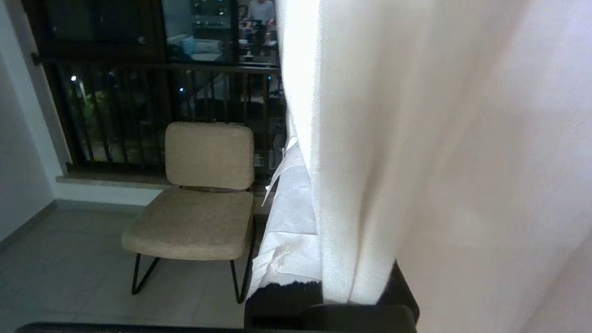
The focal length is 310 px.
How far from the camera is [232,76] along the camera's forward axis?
5.838 feet

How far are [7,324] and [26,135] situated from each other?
42.14 inches

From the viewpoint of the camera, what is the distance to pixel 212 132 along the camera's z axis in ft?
5.60

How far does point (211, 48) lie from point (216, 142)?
524 mm

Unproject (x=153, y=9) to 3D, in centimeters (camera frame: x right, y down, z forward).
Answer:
(-75.8, -83.4, 162.9)

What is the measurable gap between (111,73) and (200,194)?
0.89 meters

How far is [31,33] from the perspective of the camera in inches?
66.10

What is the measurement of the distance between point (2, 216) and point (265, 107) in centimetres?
164.2

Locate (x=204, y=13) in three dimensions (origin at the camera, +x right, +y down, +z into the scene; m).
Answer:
(-0.486, -0.812, 1.630)

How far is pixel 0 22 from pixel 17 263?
1297mm

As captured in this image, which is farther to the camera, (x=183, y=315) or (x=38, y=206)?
(x=38, y=206)

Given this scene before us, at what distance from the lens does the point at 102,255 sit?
5.770 feet

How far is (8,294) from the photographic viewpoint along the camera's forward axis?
152.2 cm

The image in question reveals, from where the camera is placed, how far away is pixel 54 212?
6.717ft

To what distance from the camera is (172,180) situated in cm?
180.0

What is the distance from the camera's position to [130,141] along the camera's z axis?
6.629 ft

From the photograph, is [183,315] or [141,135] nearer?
[183,315]

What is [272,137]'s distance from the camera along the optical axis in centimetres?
194.7

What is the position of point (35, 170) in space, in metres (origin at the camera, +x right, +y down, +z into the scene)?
(-1.659, 0.028, 1.928)

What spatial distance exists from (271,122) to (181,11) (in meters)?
0.77
